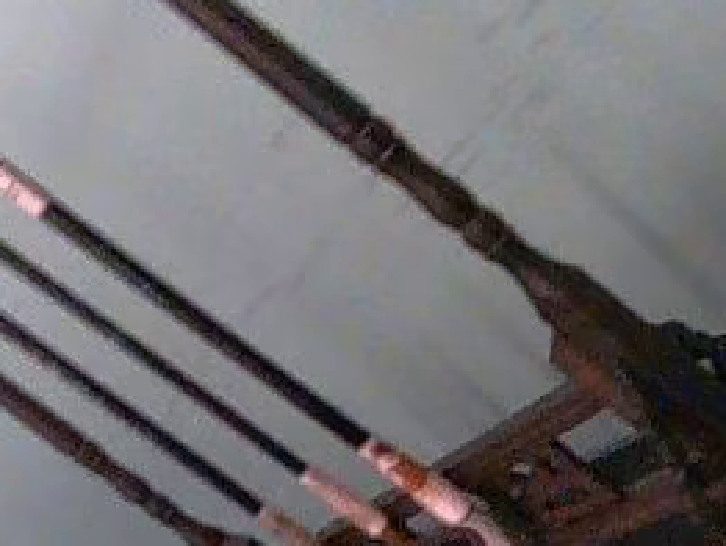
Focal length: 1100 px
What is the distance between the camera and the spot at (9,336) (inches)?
16.4 inches
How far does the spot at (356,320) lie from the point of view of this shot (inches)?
21.6 inches
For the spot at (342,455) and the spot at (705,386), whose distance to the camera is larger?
The spot at (342,455)
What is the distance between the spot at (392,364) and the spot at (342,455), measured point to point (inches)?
3.8 inches
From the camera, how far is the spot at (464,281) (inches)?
19.7 inches
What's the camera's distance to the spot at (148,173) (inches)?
20.9 inches
